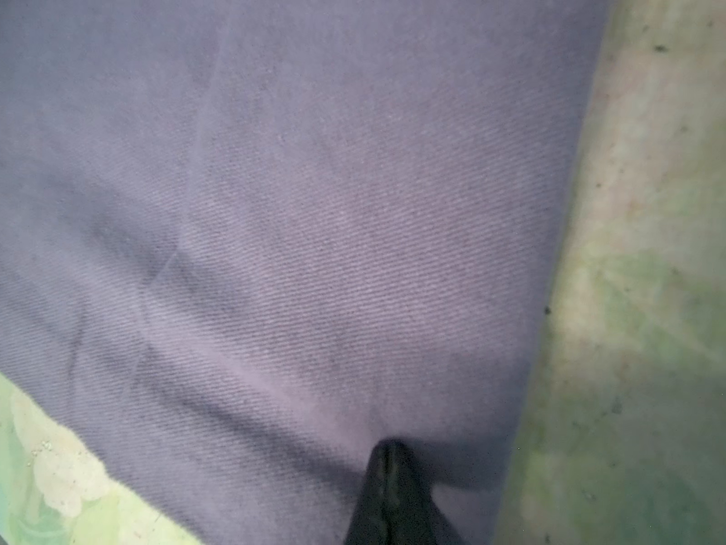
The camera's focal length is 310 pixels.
Comparing the spot at pixel [146, 361] and the spot at pixel [622, 187], the more distant object is the spot at pixel [146, 361].
The spot at pixel [23, 232] sits 12.4 centimetres from the camera.
From the viewpoint of this photo, the spot at pixel [469, 421] is 8.5 centimetres away.
distance from the spot at pixel [647, 245] to the spot at pixel [146, 361] is roughly 15.3 centimetres
The spot at pixel [644, 123] is at a depth of 7.6 centimetres.
Looking at the spot at pixel [647, 245] and the spot at pixel [46, 97], the one further back is the spot at pixel [46, 97].
The distance of the spot at pixel [644, 123] from the spot at pixel [23, 232] is about 20.8 centimetres.
